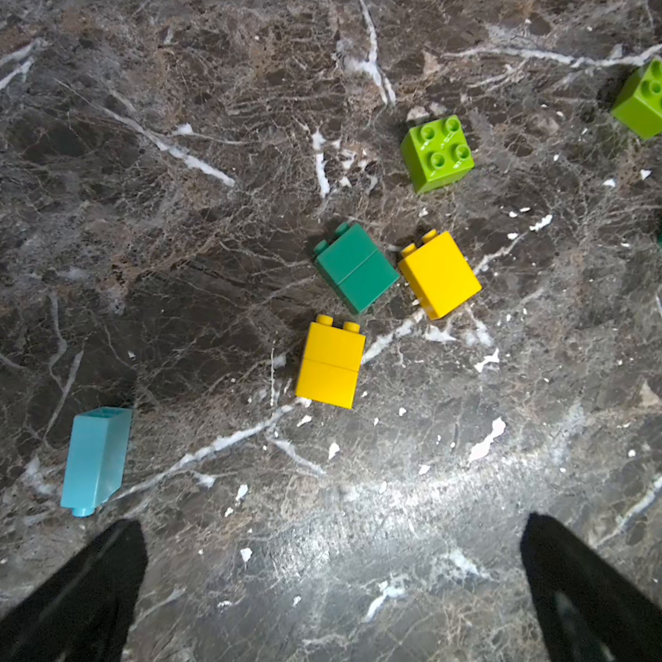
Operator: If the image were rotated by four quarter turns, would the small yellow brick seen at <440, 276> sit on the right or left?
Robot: right
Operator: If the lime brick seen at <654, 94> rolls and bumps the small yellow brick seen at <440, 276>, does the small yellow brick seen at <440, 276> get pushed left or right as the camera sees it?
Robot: left
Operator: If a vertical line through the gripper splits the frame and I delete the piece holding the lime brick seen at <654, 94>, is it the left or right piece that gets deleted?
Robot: right
